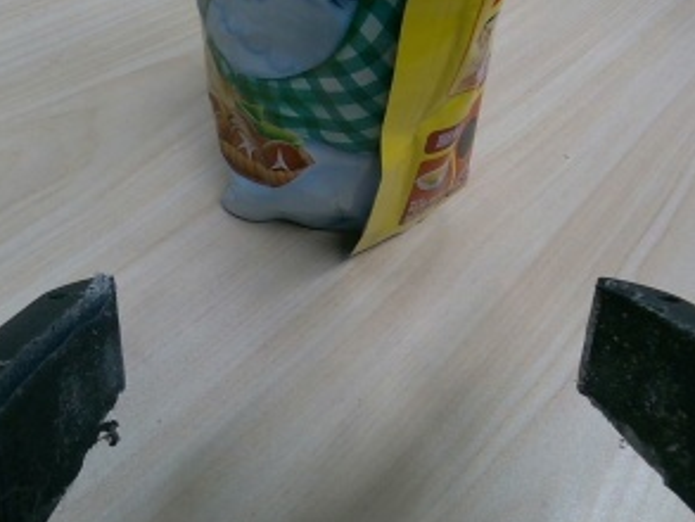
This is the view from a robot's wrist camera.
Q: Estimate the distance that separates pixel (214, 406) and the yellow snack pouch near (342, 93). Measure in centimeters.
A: Roughly 8.1 centimeters in a straight line.
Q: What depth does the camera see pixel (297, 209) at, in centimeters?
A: It's roughly 14.6 centimeters from the lens.
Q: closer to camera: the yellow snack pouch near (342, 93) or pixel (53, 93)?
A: the yellow snack pouch near (342, 93)
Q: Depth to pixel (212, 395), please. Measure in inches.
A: Close to 5.1 inches.
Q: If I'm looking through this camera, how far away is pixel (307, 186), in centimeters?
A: Around 13.5 centimeters.
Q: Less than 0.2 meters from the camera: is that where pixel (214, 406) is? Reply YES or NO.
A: YES
